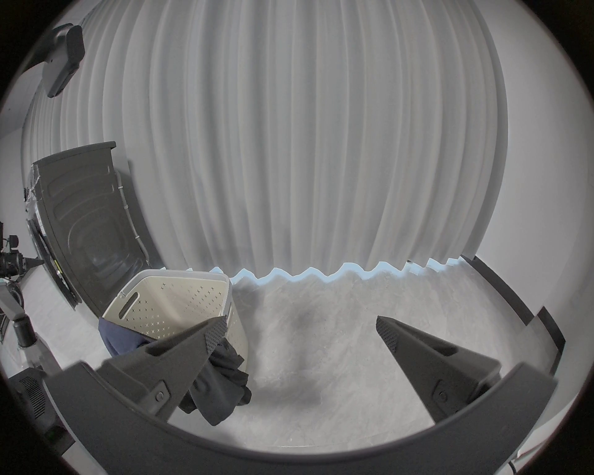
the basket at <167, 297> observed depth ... 48 cm
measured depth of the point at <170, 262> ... 84 cm
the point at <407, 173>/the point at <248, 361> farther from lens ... the point at <407, 173>
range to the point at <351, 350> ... 54 cm
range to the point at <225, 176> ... 67 cm
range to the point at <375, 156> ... 62 cm
